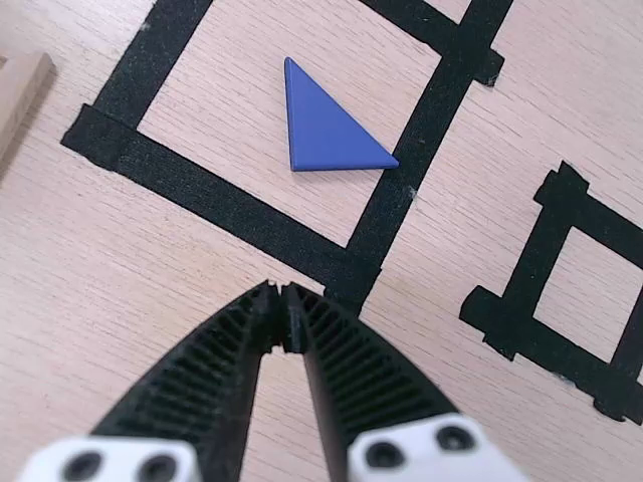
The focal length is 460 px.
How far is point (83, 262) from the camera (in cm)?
17.9
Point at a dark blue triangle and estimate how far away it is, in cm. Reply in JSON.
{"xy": [328, 125], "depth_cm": 19.4}
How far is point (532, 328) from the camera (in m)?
0.218
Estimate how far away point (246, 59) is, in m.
0.196
